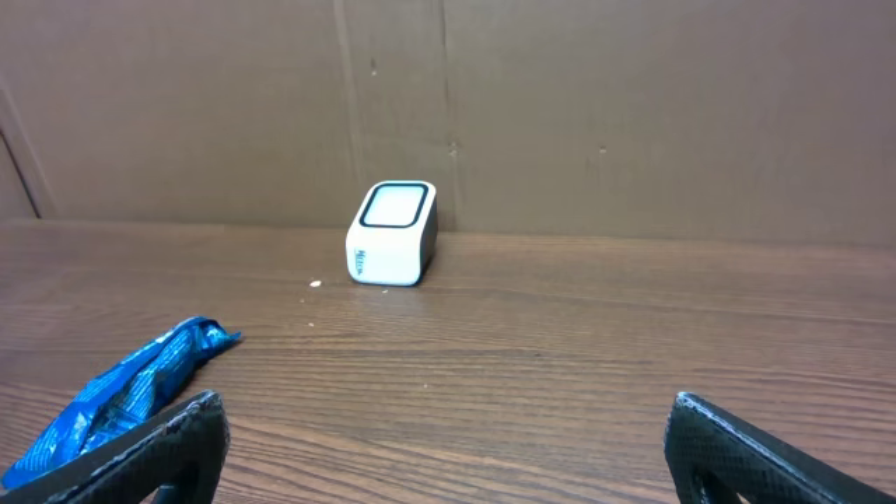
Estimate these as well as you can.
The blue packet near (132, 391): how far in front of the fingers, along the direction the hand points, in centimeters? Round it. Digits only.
19

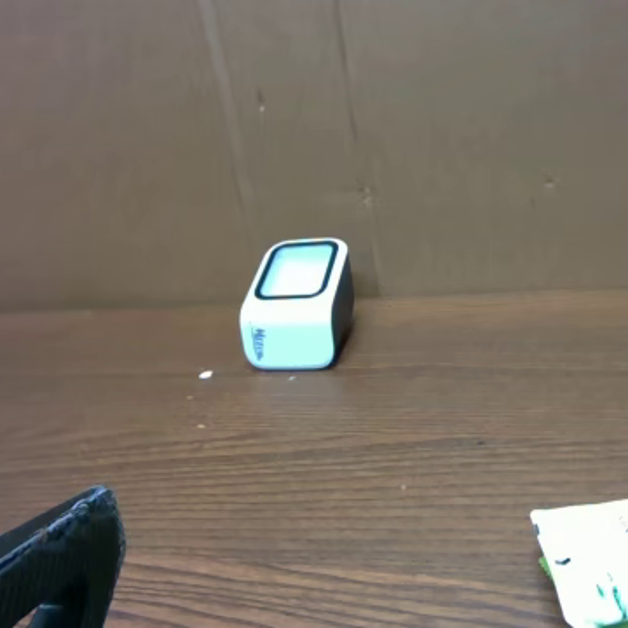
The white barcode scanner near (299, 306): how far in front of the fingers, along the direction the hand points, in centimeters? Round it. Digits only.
40

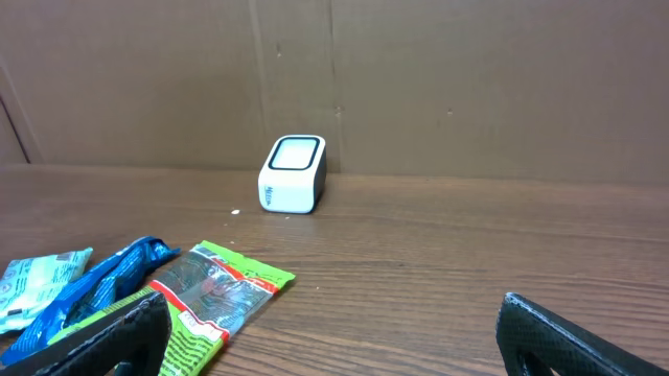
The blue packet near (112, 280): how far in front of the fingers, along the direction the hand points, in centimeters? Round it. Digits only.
21

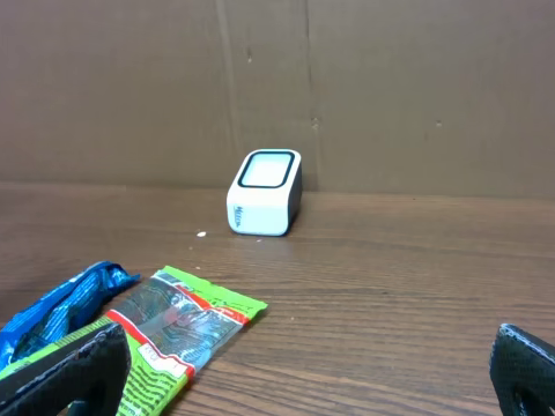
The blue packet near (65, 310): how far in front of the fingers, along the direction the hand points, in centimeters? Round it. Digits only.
21

